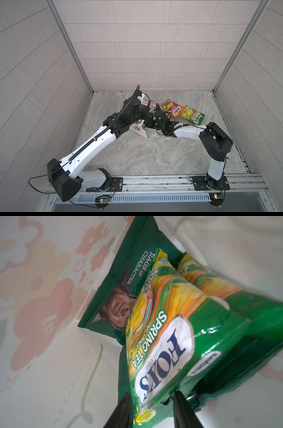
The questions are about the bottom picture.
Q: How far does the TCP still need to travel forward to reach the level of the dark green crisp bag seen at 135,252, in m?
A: about 0.117 metres
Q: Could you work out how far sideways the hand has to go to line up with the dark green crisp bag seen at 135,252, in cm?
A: left: 2.0 centimetres
